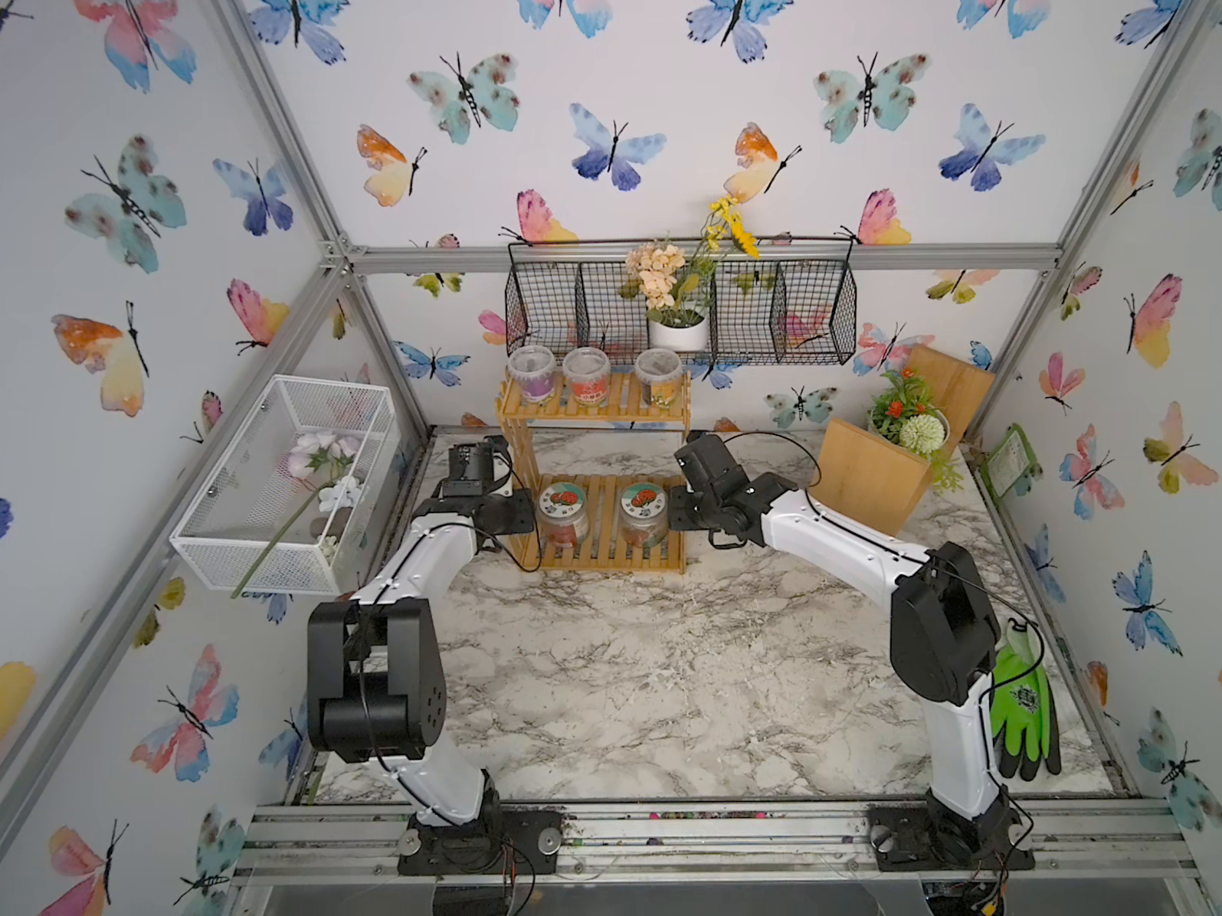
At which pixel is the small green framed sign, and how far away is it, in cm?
(1014, 456), 112.1 cm
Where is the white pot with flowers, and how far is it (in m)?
(673, 280), 0.837 m
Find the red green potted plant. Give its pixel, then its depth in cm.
(905, 416), 93.9 cm
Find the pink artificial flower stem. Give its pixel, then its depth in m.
(316, 457), 0.756 m
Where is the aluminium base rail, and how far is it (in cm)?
(1098, 841), 76.4 cm
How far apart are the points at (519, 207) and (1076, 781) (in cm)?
118.0
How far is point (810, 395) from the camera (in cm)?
118.4
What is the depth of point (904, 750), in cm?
83.1
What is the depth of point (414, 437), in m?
1.248
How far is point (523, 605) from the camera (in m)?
0.977
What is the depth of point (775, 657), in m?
0.918
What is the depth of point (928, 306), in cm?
104.8
